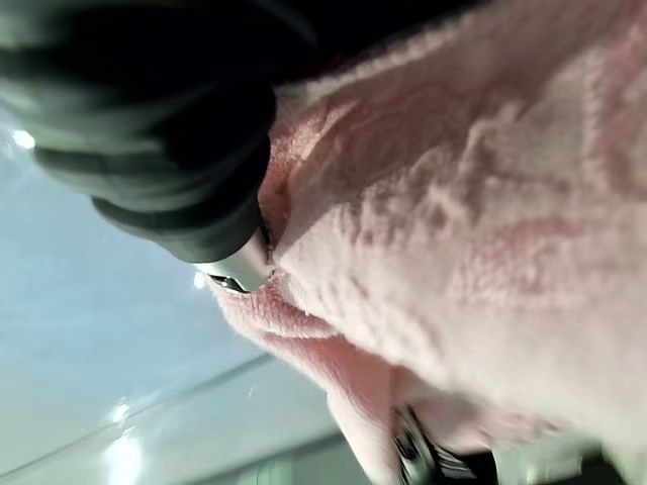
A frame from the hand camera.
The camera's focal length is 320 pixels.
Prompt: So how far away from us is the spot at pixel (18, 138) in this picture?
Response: 22.7cm

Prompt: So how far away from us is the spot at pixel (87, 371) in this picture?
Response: 41.7cm

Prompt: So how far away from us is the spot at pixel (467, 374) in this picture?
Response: 13.0cm

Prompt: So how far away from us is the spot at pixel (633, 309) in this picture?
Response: 9.3cm

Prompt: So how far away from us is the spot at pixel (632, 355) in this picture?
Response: 9.5cm

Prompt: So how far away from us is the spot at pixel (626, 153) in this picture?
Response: 8.9cm

